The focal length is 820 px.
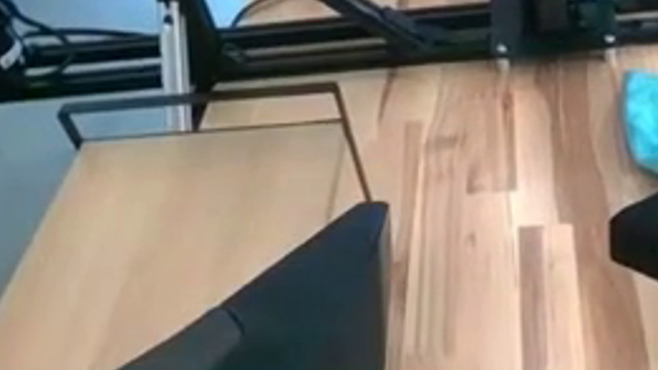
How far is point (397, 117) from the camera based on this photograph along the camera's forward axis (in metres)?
0.789

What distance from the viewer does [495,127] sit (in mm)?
744

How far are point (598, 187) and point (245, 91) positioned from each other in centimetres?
38.2

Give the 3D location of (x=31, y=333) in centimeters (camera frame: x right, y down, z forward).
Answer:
(-16.7, 8.3, 51.2)

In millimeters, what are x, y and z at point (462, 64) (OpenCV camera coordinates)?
(137, -123, 819)

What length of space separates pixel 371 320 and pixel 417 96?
2.365 ft

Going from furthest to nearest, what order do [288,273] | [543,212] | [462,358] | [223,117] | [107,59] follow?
[107,59]
[223,117]
[543,212]
[462,358]
[288,273]

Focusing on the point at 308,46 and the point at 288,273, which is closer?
the point at 288,273

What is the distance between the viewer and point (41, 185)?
221.0 cm

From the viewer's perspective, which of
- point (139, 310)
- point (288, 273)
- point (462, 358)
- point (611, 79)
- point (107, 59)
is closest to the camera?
point (288, 273)

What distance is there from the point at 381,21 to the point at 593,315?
37.0cm

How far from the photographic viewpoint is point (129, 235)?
0.550 metres

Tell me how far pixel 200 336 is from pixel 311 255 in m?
0.020

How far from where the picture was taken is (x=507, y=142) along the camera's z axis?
2.386 ft

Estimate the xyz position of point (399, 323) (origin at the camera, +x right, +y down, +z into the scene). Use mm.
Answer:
(55, 103, 630)

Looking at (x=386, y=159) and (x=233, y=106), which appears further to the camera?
(x=233, y=106)

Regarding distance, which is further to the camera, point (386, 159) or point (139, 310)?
point (386, 159)

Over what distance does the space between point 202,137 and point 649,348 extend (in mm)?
348

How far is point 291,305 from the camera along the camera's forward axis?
0.078 meters

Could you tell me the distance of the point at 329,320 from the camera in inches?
3.03

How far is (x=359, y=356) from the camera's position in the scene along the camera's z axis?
0.089 meters

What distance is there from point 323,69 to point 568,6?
261 millimetres

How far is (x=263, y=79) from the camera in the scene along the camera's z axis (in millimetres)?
877
